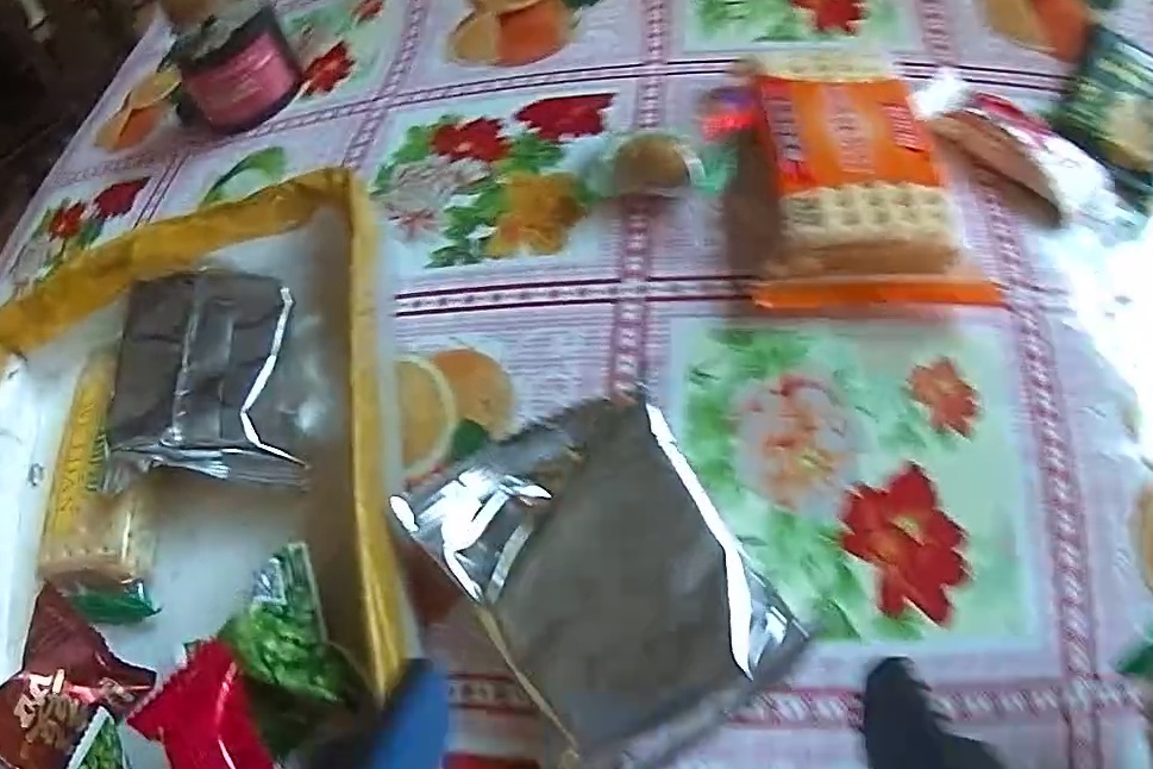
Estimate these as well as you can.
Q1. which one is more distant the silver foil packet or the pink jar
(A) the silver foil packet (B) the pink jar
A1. B

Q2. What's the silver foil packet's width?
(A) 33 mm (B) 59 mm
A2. B

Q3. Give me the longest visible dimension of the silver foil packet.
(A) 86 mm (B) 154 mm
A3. A

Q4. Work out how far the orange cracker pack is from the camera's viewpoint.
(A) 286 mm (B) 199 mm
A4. B

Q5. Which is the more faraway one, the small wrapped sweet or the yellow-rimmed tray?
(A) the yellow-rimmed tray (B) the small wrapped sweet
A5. B

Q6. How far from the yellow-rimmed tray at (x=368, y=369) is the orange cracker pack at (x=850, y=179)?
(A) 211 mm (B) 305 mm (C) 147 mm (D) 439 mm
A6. C

